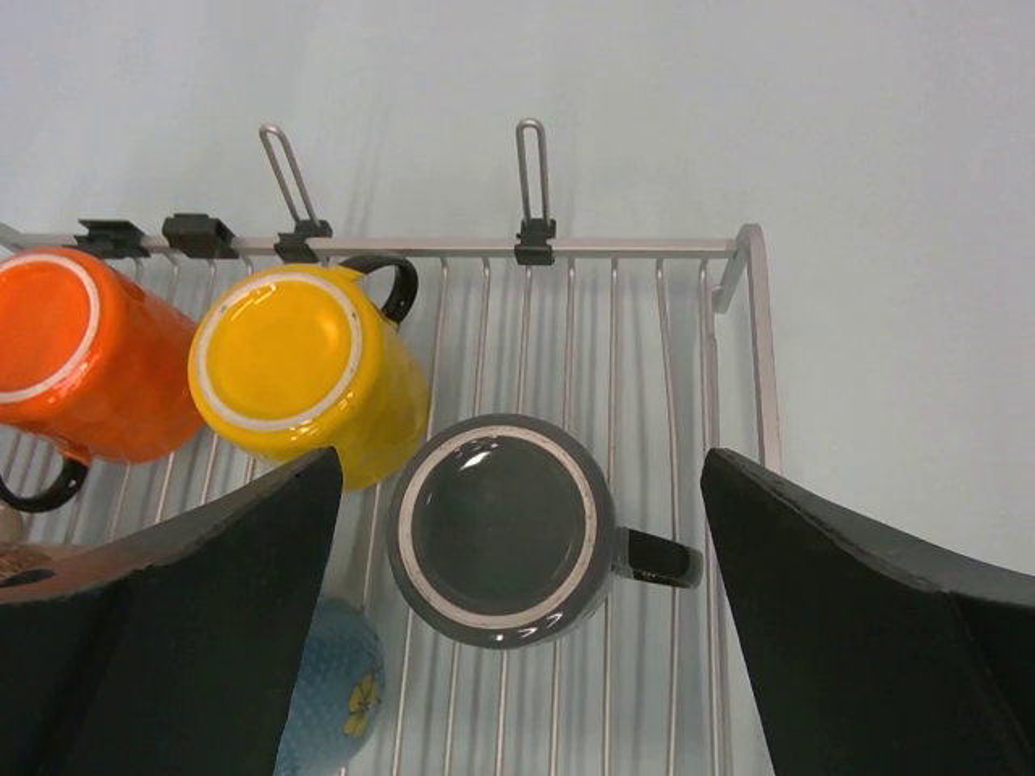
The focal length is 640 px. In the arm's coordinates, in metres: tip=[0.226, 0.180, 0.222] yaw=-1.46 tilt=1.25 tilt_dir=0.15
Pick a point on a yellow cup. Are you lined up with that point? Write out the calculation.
Yellow cup: at (303, 367)
Going straight down, the gripper lands at: (552, 517)
Error right in the picture ≈ -0.099 m
Error up in the picture ≈ 0.062 m
Picture right, in the arm's axes = (cos(yaw), sin(yaw)) = (cos(-1.46), sin(-1.46)) = (0.111, -0.994)
Picture up, in the arm's axes = (-sin(yaw), cos(yaw)) = (0.994, 0.111)
Move = error right × picture right + error up × picture up = -0.099 × (0.111, -0.994) + 0.062 × (0.994, 0.111) = (0.051, 0.105) m
New position = tip + move = (0.226, 0.180) + (0.051, 0.105) = (0.277, 0.285) m
Distance to move = √(0.051² + 0.105²) = 0.117 m
Lined up (within 0.02 m)? 0.117 ≥ 0.02, so no
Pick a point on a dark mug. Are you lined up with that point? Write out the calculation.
Dark mug: at (508, 542)
Going straight down, the gripper lands at: (552, 517)
Error right in the picture ≈ -0.015 m
Error up in the picture ≈ -0.008 m
Picture right, in the arm's axes = (cos(yaw), sin(yaw)) = (cos(-1.46), sin(-1.46)) = (0.111, -0.994)
Picture up, in the arm's axes = (-sin(yaw), cos(yaw)) = (0.994, 0.111)
Move = error right × picture right + error up × picture up = -0.015 × (0.111, -0.994) + (-0.008) × (0.994, 0.111) = (-0.010, 0.014) m
New position = tip + move = (0.226, 0.180) + (-0.010, 0.014) = (0.216, 0.194) m
Distance to move = √((-0.010)² + 0.014²) = 0.017 m
Lined up (within 0.02 m)? 0.017 < 0.02, so yes
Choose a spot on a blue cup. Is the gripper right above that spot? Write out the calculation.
Blue cup: at (340, 686)
Going straight down, the gripper lands at: (552, 517)
Error right in the picture ≈ -0.087 m
Error up in the picture ≈ -0.058 m
Picture right, in the arm's axes = (cos(yaw), sin(yaw)) = (cos(-1.46), sin(-1.46)) = (0.111, -0.994)
Picture up, in the arm's axes = (-sin(yaw), cos(yaw)) = (0.994, 0.111)
Move = error right × picture right + error up × picture up = -0.087 × (0.111, -0.994) + (-0.058) × (0.994, 0.111) = (-0.067, 0.080) m
New position = tip + move = (0.226, 0.180) + (-0.067, 0.080) = (0.159, 0.260) m
Distance to move = √((-0.067)² + 0.080²) = 0.104 m
Lined up (within 0.02 m)? 0.104 ≥ 0.02, so no
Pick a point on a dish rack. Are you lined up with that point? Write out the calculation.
Dish rack: at (587, 335)
Going straight down, the gripper lands at: (552, 517)
Error right in the picture ≈ 0.012 m
Error up in the picture ≈ 0.127 m
Picture right, in the arm's axes = (cos(yaw), sin(yaw)) = (cos(-1.46), sin(-1.46)) = (0.111, -0.994)
Picture up, in the arm's axes = (-sin(yaw), cos(yaw)) = (0.994, 0.111)
Move = error right × picture right + error up × picture up = 0.012 × (0.111, -0.994) + 0.127 × (0.994, 0.111) = (0.128, 0.002) m
New position = tip + move = (0.226, 0.180) + (0.128, 0.002) = (0.354, 0.182) m
Distance to move = √(0.128² + 0.002²) = 0.128 m
Lined up (within 0.02 m)? 0.128 ≥ 0.02, so no
